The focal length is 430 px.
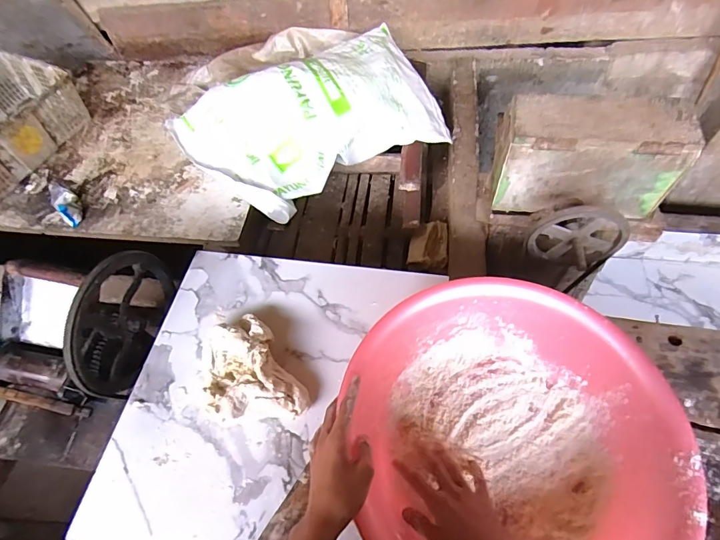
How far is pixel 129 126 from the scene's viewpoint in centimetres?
138.5

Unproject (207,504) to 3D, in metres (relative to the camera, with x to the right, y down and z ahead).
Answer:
(-0.215, 0.329, 0.599)

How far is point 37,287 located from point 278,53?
1094 mm

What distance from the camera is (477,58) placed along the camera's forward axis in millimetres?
1470

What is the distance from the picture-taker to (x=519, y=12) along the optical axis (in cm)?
138.7

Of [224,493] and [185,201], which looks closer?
[224,493]

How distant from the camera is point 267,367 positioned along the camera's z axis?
65.4 cm

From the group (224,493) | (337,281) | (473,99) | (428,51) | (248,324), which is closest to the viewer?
(224,493)

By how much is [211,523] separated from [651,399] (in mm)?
603

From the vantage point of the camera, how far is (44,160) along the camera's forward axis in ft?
4.350

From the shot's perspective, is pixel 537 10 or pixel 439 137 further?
pixel 537 10

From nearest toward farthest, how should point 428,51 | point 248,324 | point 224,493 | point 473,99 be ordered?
point 224,493, point 248,324, point 473,99, point 428,51

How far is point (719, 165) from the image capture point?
157.8 cm

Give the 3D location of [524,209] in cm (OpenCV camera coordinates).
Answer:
(38.8, -14.2, 100.5)

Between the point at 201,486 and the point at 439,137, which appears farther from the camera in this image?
the point at 439,137

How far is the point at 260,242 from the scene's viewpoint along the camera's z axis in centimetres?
131.9

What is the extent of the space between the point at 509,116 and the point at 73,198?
119.5 cm

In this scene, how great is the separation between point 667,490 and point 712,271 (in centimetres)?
152.3

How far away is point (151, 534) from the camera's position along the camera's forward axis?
587 mm

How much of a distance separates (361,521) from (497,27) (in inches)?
60.19

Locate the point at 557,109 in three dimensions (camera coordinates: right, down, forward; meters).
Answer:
(0.400, -0.326, 0.862)

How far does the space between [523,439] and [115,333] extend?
699 millimetres

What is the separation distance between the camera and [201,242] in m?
1.143
